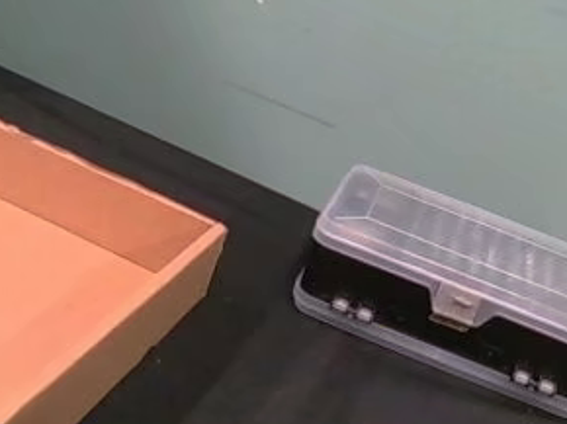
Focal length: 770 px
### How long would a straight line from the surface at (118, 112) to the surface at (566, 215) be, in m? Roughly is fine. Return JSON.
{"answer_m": 0.47}

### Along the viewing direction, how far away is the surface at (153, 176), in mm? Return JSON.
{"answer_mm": 461}

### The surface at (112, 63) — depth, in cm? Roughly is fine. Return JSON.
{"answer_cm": 82}

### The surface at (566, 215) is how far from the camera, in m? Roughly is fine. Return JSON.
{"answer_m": 0.69}

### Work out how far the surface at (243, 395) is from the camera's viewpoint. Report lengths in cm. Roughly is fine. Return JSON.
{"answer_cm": 32}

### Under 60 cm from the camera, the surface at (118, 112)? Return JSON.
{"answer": false}

